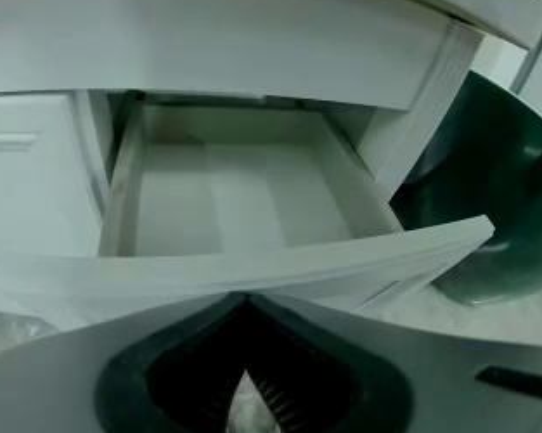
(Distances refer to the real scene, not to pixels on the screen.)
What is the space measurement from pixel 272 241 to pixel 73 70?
23.2 cm

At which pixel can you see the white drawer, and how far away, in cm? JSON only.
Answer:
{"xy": [224, 191], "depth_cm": 29.7}

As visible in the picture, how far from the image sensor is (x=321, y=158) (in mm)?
348

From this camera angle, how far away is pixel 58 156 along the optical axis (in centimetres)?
17.0

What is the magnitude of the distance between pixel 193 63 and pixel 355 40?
11.9 cm

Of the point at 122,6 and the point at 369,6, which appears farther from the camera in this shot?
the point at 369,6

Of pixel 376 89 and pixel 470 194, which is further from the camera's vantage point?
pixel 470 194

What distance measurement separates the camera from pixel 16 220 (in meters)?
0.214

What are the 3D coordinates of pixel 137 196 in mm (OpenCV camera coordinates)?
(-137, -17, 249)

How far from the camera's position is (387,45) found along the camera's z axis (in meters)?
0.168

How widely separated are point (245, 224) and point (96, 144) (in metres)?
0.165

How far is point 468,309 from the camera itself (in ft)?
3.187

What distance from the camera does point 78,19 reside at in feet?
0.334

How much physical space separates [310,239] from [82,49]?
0.872 feet

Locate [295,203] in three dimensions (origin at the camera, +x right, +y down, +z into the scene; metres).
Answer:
(0.029, -0.015, 0.311)

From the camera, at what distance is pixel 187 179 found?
29.4cm

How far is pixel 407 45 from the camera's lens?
6.71 inches

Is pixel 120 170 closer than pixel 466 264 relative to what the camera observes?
Yes

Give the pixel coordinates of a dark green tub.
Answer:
[523,200]
